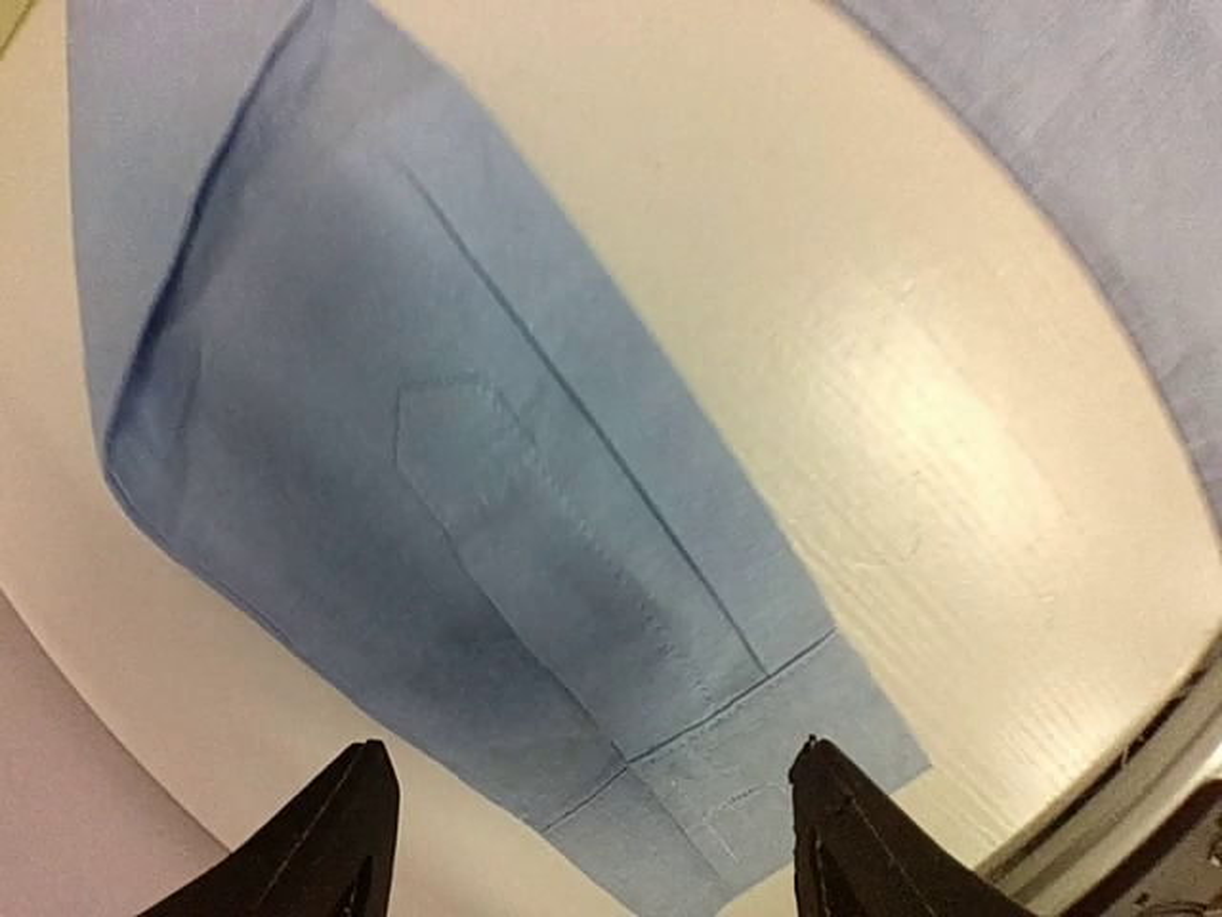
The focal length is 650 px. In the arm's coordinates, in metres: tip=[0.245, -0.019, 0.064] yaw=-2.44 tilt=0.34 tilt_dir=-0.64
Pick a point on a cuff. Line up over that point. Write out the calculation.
Cuff: pixel (745, 767)
Going straight down, the gripper lands at: (612, 639)
Error right in the image: about 0.037 m
Error up in the image: about -0.039 m
Image right, in the arm's axes = (cos(yaw), sin(yaw)) = (cos(-2.44), sin(-2.44)) = (-0.764, -0.645)
Image up, in the arm's axes = (-sin(yaw), cos(yaw)) = (0.645, -0.764)
Move = error right * image right + error up * image up = 0.037 * (-0.764, -0.645) + (-0.039) * (0.645, -0.764) = (-0.053, 0.006) m
Target = tip + move = (0.245, -0.019) + (-0.053, 0.006) = (0.192, -0.013) m
Distance to move = sqrt((-0.053)^2 + 0.006^2) = 0.053 m
Lined up already (within 0.02 m)? 0.053 >= 0.02, so no
